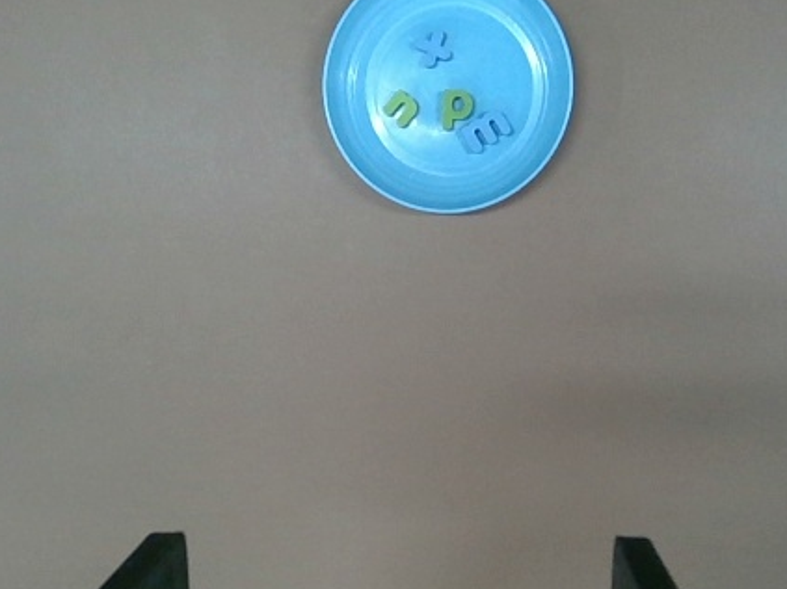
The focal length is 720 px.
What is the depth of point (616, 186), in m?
0.60
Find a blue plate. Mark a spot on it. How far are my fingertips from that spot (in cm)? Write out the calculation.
Where the fingertips would meet: at (399, 577), depth ≈ 16.4 cm
Blue plate: at (449, 56), depth ≈ 58.4 cm
Ahead = object depth − fingertip depth = 58.4 − 16.4 = 42.0 cm
Right of the fingertips ≈ 1.4 cm
Down from the fingertips ≈ -26.4 cm
Distance = √(ahead² + right² + down²) = √(42.0² + 1.4² + (-26.4)²) = 49.6 cm
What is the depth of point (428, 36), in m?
0.58
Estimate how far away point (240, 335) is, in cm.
62.8
